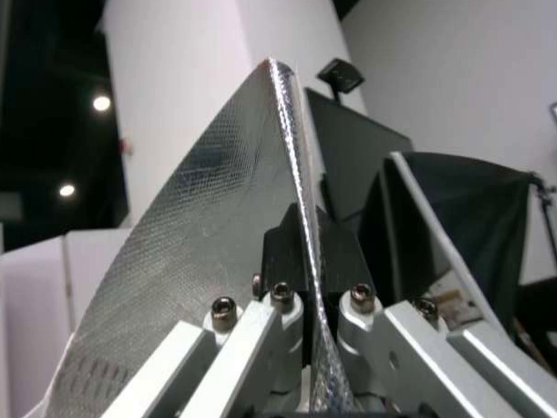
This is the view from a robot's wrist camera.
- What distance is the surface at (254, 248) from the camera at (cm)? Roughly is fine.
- 17 cm
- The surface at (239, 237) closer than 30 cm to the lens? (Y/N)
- Y
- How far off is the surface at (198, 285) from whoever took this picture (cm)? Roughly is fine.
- 17 cm
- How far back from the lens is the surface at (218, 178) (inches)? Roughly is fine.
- 6 in
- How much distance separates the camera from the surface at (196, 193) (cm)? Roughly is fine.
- 16 cm
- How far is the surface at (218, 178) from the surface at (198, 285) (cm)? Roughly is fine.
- 5 cm
